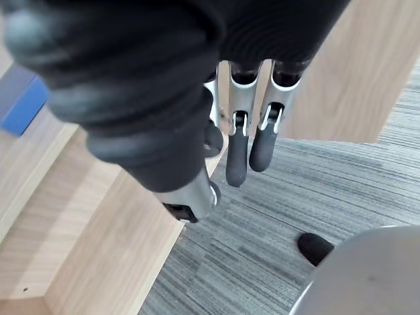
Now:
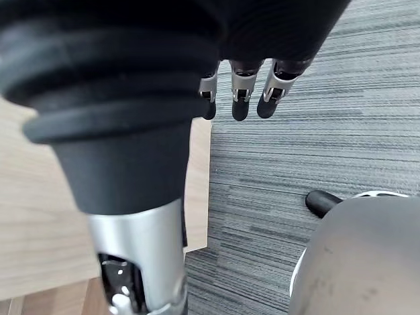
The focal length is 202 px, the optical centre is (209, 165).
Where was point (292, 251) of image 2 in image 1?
[274, 284]
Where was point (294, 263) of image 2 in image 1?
[272, 297]
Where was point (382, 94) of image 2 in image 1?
[407, 153]
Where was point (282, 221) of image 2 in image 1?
[272, 250]
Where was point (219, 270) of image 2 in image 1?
[196, 281]
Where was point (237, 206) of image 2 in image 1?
[232, 222]
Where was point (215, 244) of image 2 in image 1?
[199, 253]
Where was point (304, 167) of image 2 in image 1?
[310, 203]
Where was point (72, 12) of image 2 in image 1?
on the gripper
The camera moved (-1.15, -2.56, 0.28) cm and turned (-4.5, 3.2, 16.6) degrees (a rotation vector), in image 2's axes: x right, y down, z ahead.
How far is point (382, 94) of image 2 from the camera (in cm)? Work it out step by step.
Match in image 1: (407, 153)
Lens distortion: small
Corrected for the turn = (407, 153) rotated by (4.5, -3.2, -16.6) degrees = (376, 85)
Shift in y = 85 - 94 = -9 px, too small to triangulate
Estimated depth ≈ 54.8 cm
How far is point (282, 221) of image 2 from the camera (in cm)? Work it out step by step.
Match in image 1: (272, 250)
Lens distortion: small
Corrected for the turn = (272, 250) rotated by (4.5, -3.2, -16.6) degrees = (277, 212)
Shift in y = 212 - 221 = -9 px, too small to triangulate
Estimated depth ≈ 59.2 cm
